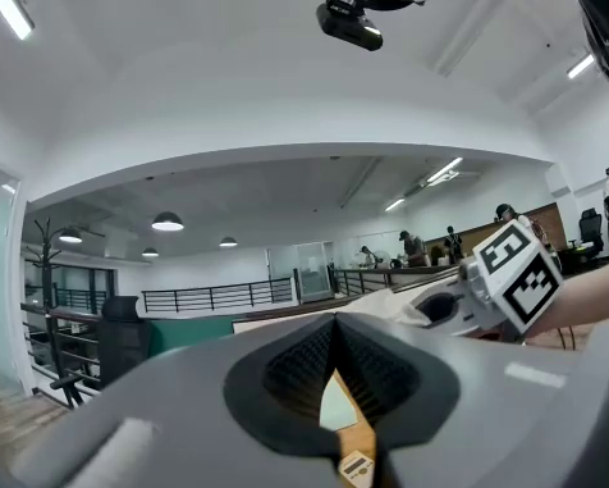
- I'd like to know which is nearer the camera: the spot at pixel (x=250, y=72) or the spot at pixel (x=357, y=231).
- The spot at pixel (x=250, y=72)
- The spot at pixel (x=303, y=92) is less than 80 centimeters from camera, true?
- Nope
- Give me the direct distance from the spot at pixel (x=236, y=80) to the spot at pixel (x=186, y=141). (Unit: centimeters) No need to be exact.
- 75 centimeters
- Identify whichever of the spot at pixel (x=283, y=219) and the spot at pixel (x=265, y=141) lies farther from the camera.
- The spot at pixel (x=283, y=219)
- Give an estimate of the distance between the spot at pixel (x=265, y=141) and the spot at pixel (x=283, y=219). (Unit: centimeters) No need to be exact.
- 533 centimeters
- I'd like the distance from the camera to the spot at pixel (x=186, y=141). (Unit: centimeters) No need to be exact.
- 131 centimeters
- Next, the distance between the spot at pixel (x=357, y=231) and the spot at pixel (x=303, y=92). (Unit: centimeters) No need to be exact.
- 556 centimeters
- How far from the camera would you say the spot at pixel (x=236, y=80) is (centimeters)? No need to be exact.
- 140 centimeters
